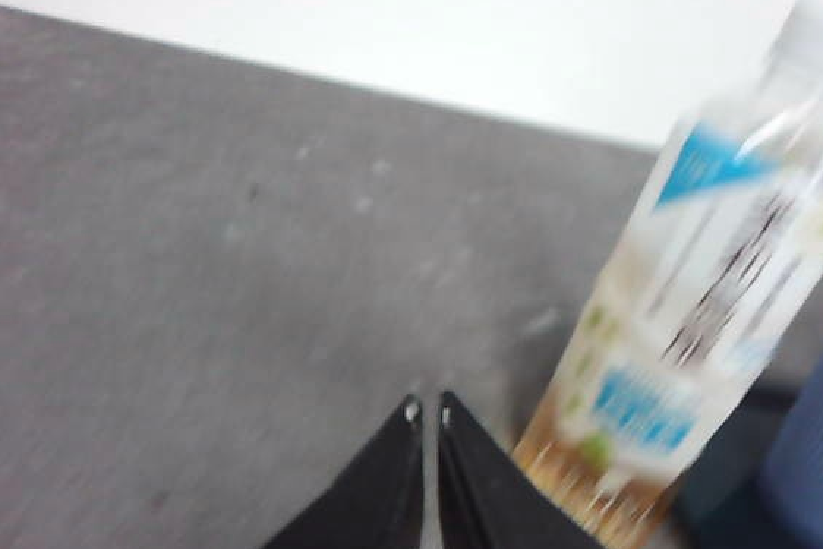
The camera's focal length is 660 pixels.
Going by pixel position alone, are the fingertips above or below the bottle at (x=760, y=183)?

Below

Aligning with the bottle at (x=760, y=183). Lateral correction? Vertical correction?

93 mm to the right, then 23 mm up

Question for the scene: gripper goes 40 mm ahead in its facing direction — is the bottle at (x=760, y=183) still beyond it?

Yep

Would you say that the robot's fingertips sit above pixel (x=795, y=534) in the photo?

Yep

